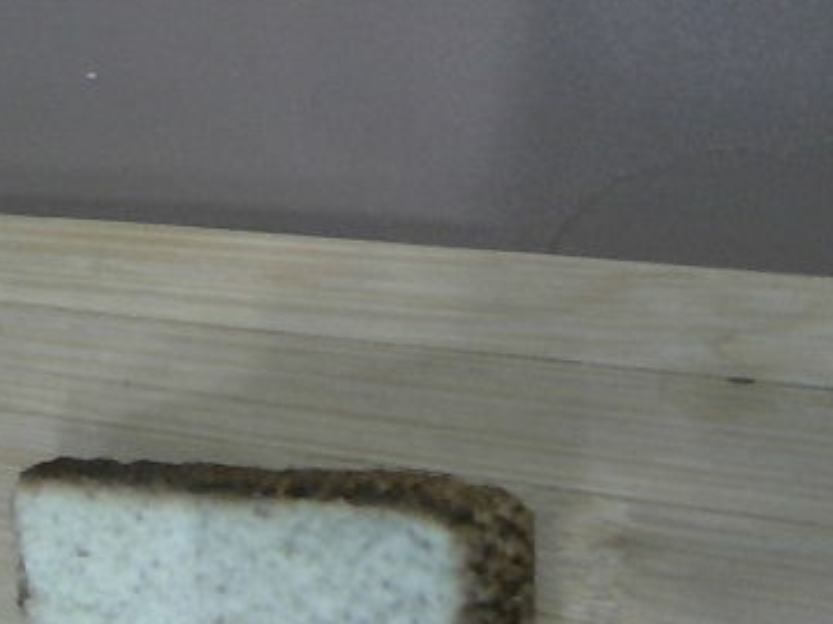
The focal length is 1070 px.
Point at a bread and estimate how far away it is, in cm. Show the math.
Location: (207, 602)
Edges: (21, 599), (531, 599)
Size in the image = 531 − 21 = 510 px
True size ≈ 8.6 cm
Distance from the camera = focal length × true size ÷ size in the image = 1070 × 8.6 ÷ 510 = 18.0 cm
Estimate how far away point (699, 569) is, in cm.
18.8
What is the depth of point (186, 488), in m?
0.17
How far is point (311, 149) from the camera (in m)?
0.24
